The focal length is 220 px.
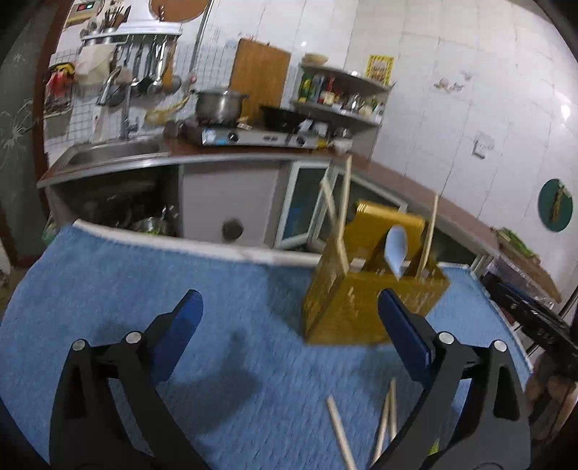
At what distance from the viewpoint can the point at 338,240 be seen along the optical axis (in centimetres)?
23.0

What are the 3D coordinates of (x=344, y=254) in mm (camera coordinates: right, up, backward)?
(54, -23, -214)

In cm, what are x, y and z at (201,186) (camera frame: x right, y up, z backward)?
(-39.7, 20.2, -94.2)

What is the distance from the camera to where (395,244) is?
25.9cm

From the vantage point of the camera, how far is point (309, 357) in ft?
0.792

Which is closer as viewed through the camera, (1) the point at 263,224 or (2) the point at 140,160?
(2) the point at 140,160

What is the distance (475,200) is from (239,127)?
158.9cm

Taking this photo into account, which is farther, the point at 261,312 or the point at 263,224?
the point at 263,224

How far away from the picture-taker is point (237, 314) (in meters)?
0.274

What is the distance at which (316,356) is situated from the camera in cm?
24.4

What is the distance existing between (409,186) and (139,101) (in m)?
1.664

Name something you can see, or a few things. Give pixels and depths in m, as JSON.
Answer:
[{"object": "sink", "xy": [116, 152], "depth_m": 0.707}, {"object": "blue towel", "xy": [145, 275], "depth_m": 0.279}, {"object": "pale blue spoon", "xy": [396, 250], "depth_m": 0.261}, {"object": "spice shelf", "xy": [340, 94], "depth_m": 1.516}, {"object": "pot", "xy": [220, 105], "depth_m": 0.910}, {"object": "yellow utensil holder", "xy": [365, 300], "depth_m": 0.214}]

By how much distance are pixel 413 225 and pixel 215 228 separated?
1.037m

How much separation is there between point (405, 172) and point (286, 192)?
0.985m

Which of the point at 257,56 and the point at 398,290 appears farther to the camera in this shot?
the point at 257,56

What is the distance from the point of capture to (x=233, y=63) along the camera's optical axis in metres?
1.119

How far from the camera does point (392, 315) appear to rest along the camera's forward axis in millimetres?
92

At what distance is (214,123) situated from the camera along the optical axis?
0.963 metres
